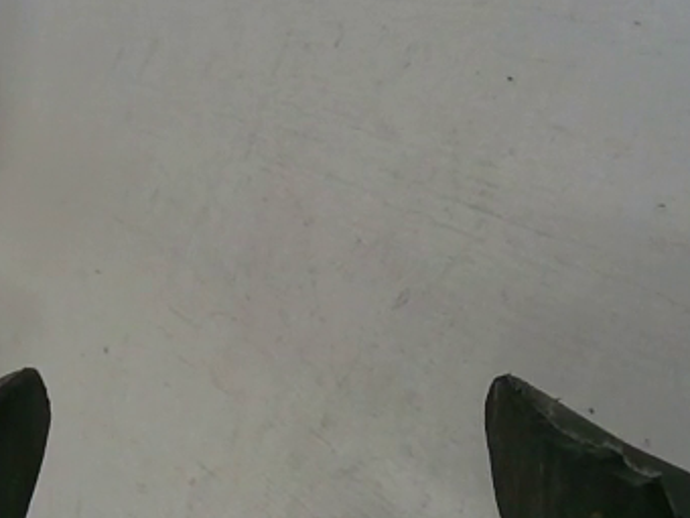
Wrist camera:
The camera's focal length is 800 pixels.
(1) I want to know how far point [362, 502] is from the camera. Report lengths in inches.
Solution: 11 inches
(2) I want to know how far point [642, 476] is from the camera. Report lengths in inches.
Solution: 4 inches
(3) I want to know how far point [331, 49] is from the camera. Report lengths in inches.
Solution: 14 inches
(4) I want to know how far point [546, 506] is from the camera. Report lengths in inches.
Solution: 5 inches
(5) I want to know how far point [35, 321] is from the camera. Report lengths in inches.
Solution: 17 inches
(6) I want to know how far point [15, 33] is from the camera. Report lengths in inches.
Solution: 22 inches
